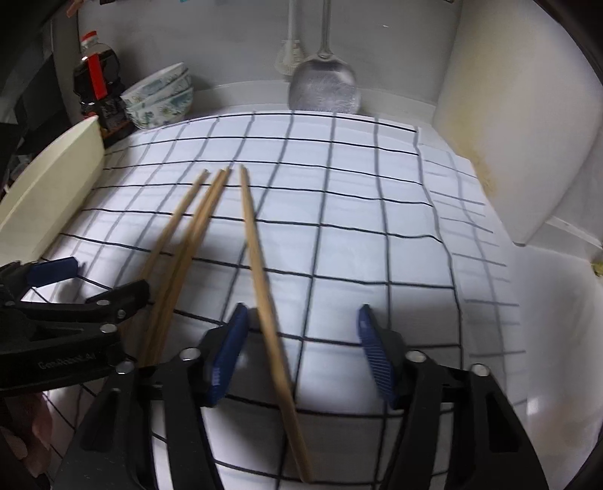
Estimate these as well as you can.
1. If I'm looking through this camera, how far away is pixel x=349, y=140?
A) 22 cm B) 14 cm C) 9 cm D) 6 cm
A
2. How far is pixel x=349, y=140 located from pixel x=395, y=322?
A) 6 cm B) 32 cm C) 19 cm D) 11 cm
C
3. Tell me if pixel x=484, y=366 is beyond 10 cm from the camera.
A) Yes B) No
B
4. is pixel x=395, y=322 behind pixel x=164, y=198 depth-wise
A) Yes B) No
B
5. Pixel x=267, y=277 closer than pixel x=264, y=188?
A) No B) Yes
B
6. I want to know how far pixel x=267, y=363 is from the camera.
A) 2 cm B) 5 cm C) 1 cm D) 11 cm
D
